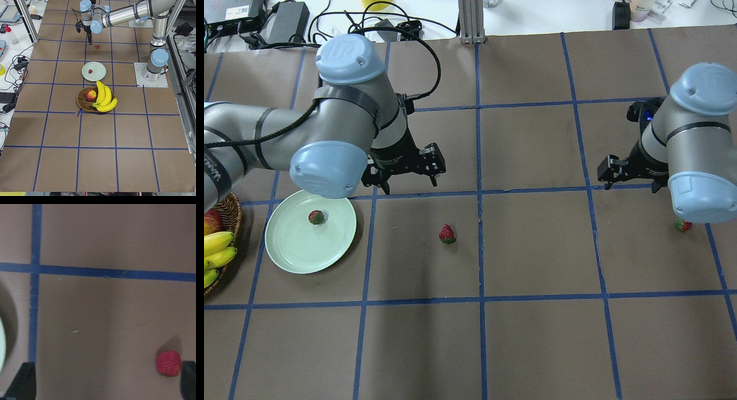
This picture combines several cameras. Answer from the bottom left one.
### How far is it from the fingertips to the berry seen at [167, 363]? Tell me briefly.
Straight-line range from the fingertips to the berry seen at [167, 363]: 15.8 centimeters.

